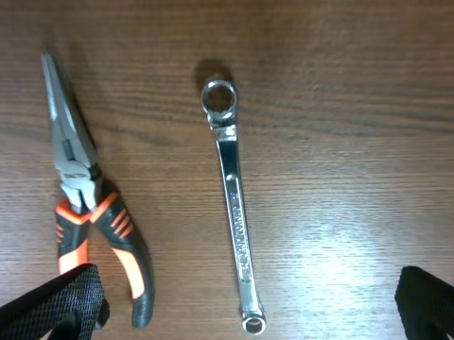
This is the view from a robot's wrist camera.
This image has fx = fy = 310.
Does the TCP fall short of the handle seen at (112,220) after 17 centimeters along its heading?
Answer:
no
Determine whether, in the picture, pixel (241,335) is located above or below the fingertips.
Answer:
below
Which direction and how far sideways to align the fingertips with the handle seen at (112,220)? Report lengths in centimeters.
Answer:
left: 8 centimeters
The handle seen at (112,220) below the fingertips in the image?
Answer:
no
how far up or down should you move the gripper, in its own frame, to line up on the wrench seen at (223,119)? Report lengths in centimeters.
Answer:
up: 3 centimeters
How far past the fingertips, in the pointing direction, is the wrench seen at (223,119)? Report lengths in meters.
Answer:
0.08 meters
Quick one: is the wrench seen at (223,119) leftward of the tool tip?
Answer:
yes
